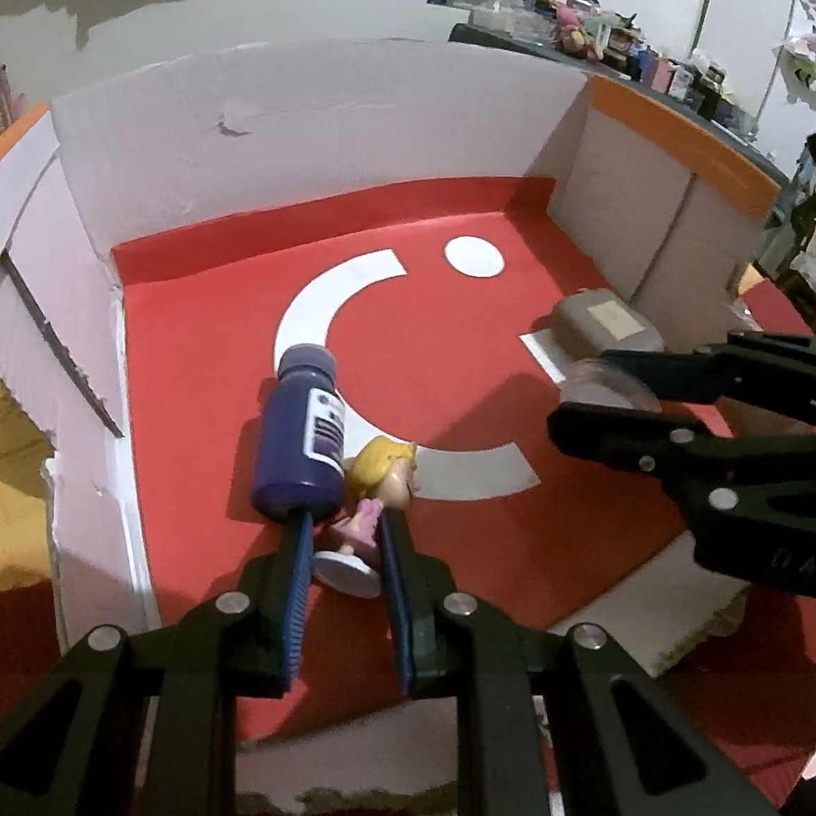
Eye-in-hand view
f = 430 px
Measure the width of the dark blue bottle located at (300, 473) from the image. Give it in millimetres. Approximately 25 millimetres.
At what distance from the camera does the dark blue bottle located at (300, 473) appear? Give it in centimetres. Approximately 11.3 centimetres.
